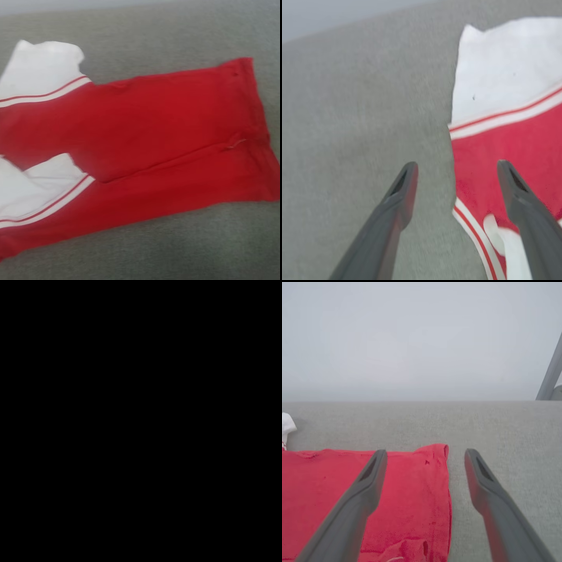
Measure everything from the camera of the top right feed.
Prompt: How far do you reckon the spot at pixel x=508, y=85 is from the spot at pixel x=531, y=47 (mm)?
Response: 64 mm

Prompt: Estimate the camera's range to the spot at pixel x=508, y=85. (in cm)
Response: 22.5 cm

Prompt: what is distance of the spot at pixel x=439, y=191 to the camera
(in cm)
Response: 21.7 cm

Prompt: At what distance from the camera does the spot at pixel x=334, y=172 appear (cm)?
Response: 25.3 cm

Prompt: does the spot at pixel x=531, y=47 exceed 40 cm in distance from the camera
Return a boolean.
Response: false

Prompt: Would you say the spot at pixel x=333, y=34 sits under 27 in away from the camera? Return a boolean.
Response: true

